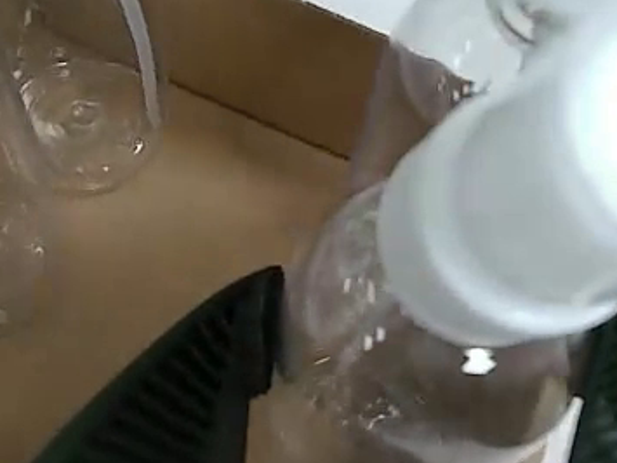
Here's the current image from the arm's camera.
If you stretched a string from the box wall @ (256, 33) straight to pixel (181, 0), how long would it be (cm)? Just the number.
2.0
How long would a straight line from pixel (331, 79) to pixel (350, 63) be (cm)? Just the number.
1.0
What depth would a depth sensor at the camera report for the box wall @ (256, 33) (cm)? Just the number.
19.7
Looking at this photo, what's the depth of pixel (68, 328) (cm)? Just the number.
19.8
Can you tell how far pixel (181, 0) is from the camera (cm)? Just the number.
19.8
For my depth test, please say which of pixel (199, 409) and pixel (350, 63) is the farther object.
pixel (350, 63)
